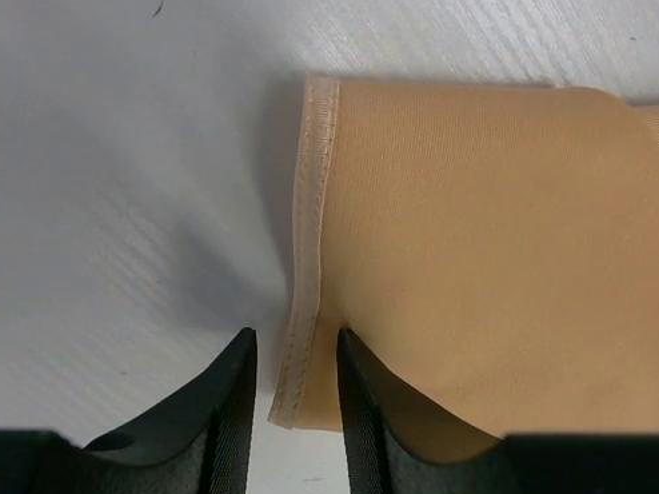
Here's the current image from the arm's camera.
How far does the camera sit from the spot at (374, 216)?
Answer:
Its depth is about 0.135 m.
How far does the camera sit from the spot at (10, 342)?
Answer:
Its depth is about 0.142 m.
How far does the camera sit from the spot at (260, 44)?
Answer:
Its depth is about 0.124 m.
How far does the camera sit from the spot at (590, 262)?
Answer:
Its depth is about 0.145 m.
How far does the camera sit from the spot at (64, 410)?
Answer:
Its depth is about 0.153 m.
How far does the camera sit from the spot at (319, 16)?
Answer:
Its depth is about 0.124 m.
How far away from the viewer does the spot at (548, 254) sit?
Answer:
That's 0.144 m.
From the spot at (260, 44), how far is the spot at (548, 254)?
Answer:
The distance is about 0.092 m.
